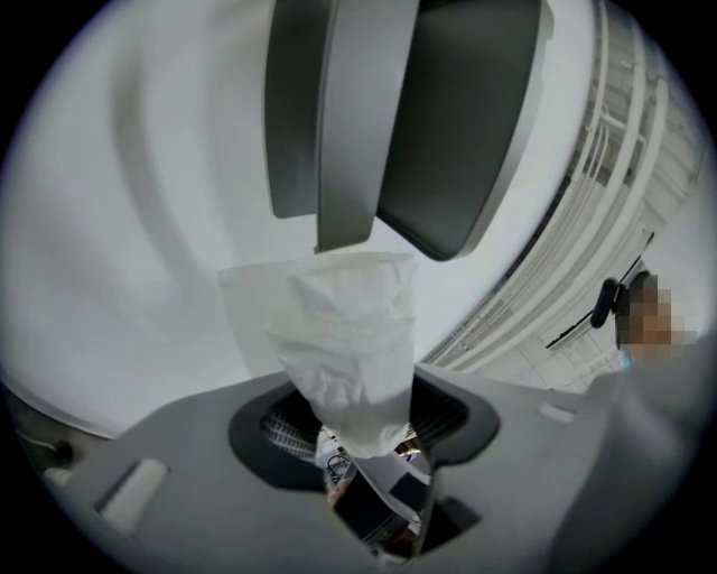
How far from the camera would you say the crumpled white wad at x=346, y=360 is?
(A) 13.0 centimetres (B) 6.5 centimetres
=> B
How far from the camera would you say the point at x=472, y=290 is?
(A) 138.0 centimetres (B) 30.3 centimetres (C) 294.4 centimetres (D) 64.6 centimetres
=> D
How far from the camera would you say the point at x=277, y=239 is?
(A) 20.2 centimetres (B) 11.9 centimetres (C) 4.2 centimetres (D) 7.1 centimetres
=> B
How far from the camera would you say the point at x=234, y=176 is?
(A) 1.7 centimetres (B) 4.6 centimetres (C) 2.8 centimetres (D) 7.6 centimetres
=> D
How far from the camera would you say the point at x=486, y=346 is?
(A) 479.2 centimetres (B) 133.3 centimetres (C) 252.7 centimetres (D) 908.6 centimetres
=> B
